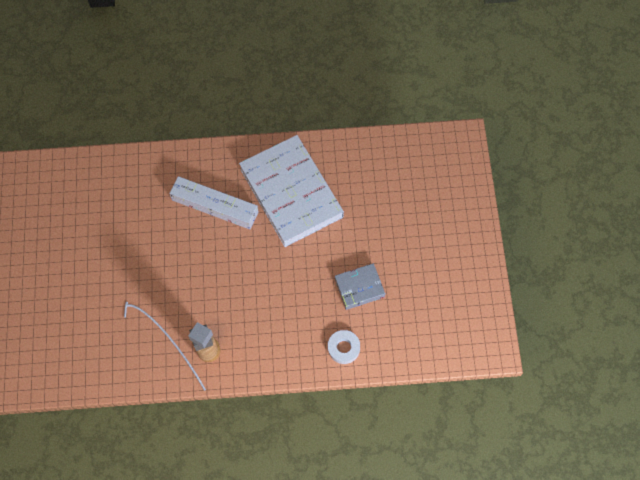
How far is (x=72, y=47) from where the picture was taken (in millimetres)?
3342

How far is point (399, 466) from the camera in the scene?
9.190ft

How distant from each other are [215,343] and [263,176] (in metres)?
0.406

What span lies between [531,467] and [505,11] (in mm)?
1575

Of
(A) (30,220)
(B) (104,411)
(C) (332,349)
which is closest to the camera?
(C) (332,349)

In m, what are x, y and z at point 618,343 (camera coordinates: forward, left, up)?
(2.932, -0.908, -0.315)

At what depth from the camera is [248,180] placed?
2170mm

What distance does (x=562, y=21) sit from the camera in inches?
132.46

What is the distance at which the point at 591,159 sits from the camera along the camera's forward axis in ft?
10.382

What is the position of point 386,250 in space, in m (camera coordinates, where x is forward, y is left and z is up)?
(2.121, -0.146, -0.023)

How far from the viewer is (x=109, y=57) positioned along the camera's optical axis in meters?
3.325

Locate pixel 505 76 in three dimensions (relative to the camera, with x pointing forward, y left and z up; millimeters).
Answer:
(3284, -632, 557)

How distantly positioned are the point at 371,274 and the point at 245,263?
27.8 centimetres

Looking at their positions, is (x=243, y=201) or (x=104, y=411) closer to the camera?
(x=243, y=201)

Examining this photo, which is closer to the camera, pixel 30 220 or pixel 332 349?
pixel 332 349

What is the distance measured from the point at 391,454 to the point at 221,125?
3.986 ft

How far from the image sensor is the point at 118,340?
6.725 ft

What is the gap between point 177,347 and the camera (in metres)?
2.039

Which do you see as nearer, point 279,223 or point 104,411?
point 279,223

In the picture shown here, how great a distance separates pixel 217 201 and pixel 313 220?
216 mm

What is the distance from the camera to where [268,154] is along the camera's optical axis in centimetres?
217.4

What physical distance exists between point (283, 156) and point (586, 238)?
129.9 cm

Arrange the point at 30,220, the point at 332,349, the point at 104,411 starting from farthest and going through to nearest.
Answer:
the point at 104,411 > the point at 30,220 > the point at 332,349
